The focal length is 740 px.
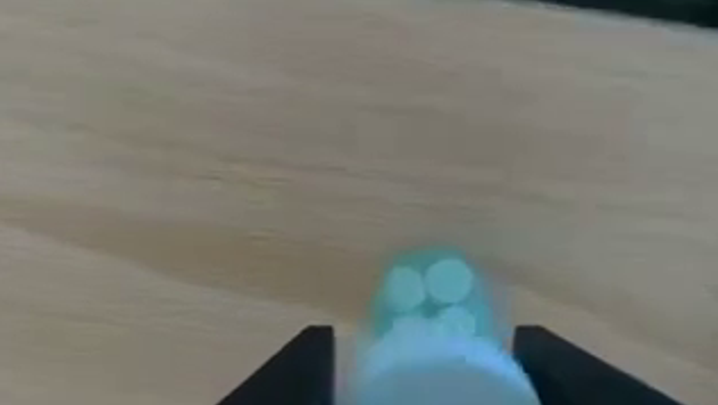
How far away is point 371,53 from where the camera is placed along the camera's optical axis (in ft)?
0.446

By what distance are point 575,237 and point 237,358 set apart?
72 mm

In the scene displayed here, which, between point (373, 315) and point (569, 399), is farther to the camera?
point (373, 315)

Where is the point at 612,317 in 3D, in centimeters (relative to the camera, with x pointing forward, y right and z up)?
(14.9, 5.2, -2.3)

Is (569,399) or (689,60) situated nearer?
(569,399)

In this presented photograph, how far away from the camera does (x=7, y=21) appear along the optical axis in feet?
0.436

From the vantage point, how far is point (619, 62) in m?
0.137

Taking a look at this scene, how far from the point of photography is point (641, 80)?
13.8 centimetres

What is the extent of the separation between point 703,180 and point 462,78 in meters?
0.052

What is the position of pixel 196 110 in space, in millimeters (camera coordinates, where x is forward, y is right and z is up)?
(138, -30, 17)

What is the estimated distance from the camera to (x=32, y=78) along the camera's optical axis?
0.444 feet

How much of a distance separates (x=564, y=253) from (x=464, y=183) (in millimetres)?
25

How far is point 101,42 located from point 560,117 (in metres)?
0.086

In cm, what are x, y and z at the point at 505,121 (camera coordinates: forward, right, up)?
(13.9, 2.8, 1.5)

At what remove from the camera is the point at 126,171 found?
14.0 cm

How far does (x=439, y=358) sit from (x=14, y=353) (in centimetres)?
10.3

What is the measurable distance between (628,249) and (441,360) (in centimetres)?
7.7

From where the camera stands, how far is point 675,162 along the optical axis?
5.59 inches

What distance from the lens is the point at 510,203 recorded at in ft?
0.469

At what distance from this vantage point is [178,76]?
13.6 cm
